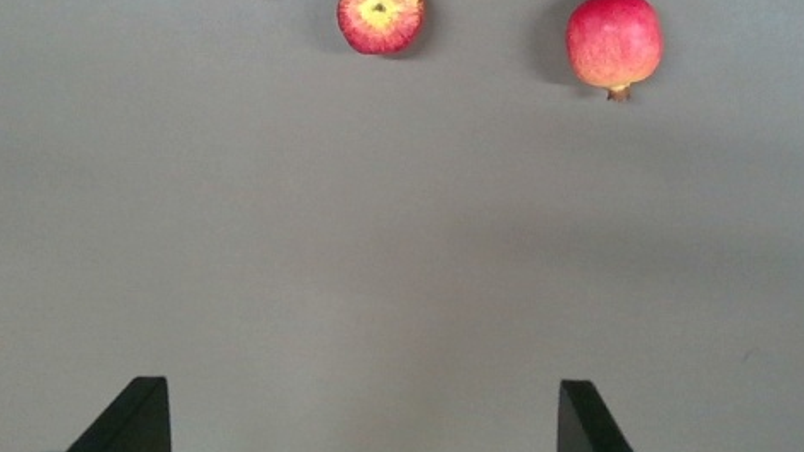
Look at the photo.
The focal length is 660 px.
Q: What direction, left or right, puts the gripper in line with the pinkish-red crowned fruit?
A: right
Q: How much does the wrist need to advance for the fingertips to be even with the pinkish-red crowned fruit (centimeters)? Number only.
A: 35.6
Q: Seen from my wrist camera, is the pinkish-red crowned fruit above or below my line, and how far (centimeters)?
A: up by 12.6
